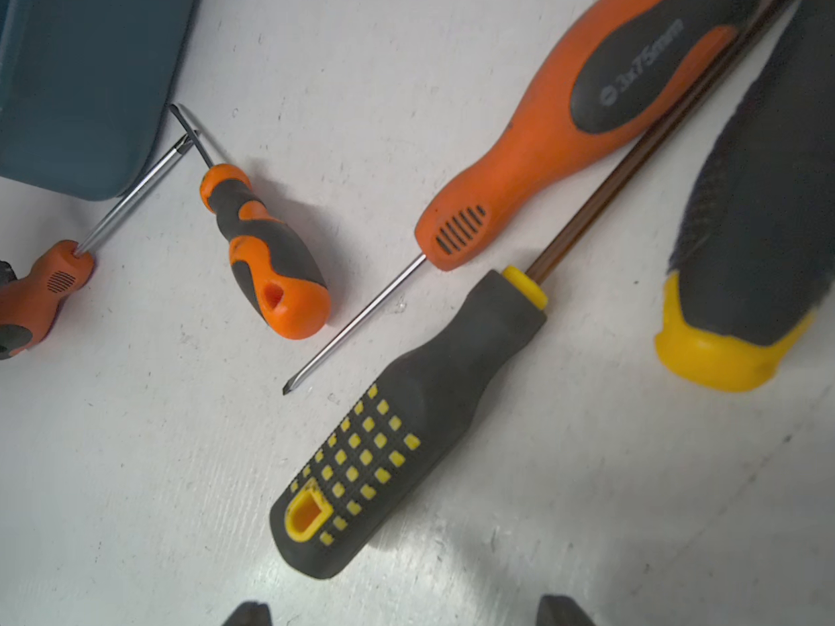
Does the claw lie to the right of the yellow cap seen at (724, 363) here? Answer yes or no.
No.

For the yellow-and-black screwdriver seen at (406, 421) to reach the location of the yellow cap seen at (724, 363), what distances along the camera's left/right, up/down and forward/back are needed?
Right by 5.3 cm, up by 1.4 cm, back by 3.0 cm.

